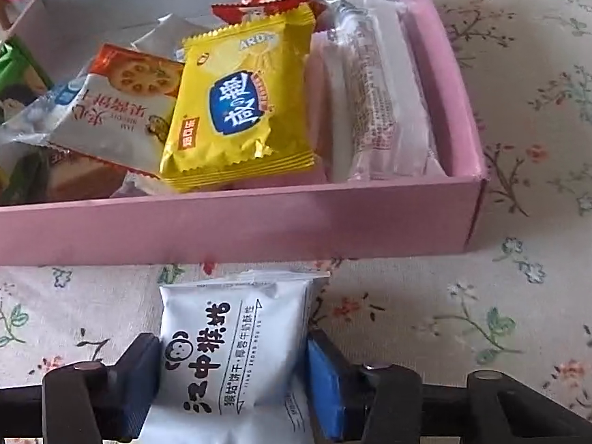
**Question:** In a re-render with exponential distance fog, which would show stronger contrast, the cookie packet at (229, 416) or the yellow pack?
**Answer:** the cookie packet

**Question:** If a horizontal line swept down the image from its top edge, which would it touch first, the yellow pack or the cookie packet at (229, 416)?
**Answer:** the yellow pack

